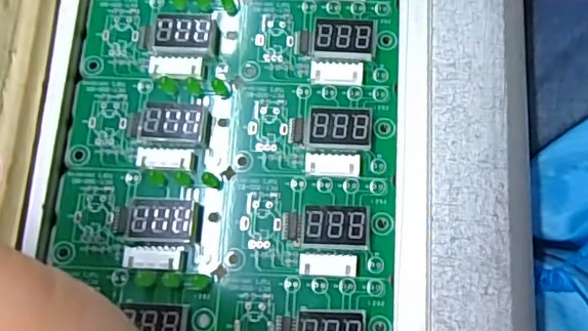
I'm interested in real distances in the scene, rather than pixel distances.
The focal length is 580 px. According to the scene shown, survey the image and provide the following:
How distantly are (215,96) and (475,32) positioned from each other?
0.103 metres

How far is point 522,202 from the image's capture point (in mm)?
202

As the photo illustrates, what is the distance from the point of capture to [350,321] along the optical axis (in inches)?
7.83

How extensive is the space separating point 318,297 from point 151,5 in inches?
5.30

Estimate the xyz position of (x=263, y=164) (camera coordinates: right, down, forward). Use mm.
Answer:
(-11, 0, 222)

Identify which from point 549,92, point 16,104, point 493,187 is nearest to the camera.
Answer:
point 493,187

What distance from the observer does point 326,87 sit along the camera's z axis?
0.226 m

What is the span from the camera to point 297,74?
22.9 cm

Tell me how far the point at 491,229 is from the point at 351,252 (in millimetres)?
49

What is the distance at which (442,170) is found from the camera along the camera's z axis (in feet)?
0.668

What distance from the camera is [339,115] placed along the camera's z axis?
0.708 ft

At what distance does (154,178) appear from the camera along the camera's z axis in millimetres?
226

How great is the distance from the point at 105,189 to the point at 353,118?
0.318 feet

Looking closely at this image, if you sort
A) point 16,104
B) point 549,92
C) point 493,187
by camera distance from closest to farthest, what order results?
point 493,187 → point 16,104 → point 549,92

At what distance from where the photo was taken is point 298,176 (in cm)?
21.9

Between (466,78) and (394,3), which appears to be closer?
(466,78)

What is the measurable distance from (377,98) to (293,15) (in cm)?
4.9

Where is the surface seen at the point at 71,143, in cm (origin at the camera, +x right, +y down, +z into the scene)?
(-8.5, -0.8, 23.1)

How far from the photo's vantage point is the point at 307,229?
0.208 m

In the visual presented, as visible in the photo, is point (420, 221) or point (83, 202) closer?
point (420, 221)

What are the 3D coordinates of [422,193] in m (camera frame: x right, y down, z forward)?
(0.046, 0.010, 0.203)

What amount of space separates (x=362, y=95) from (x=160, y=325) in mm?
110

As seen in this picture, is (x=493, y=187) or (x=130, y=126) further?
(x=130, y=126)
